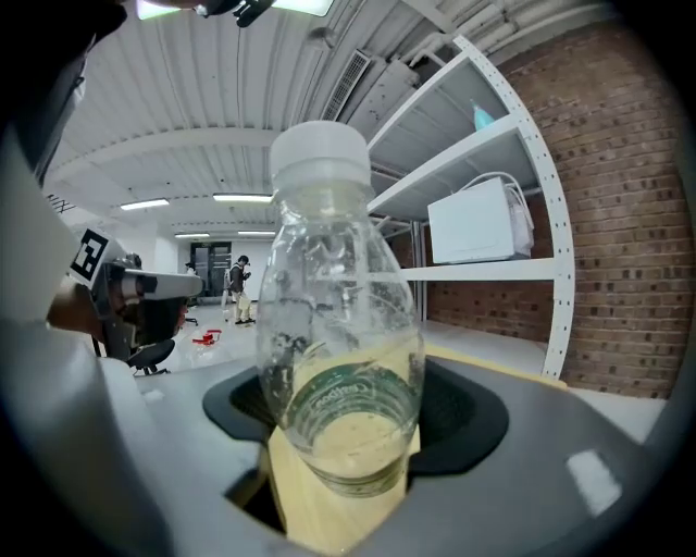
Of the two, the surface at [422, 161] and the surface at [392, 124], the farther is the surface at [422, 161].
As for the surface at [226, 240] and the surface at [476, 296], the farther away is the surface at [226, 240].
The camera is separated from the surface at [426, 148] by 90.5 cm.
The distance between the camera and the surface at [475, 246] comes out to 44.7 cm.
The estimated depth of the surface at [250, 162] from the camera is 208.9 cm.
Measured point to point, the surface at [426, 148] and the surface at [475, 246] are 90.4 cm apart.
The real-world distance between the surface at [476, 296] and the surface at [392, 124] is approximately 119.5 cm.
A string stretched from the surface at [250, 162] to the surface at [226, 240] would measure 405.7 cm.
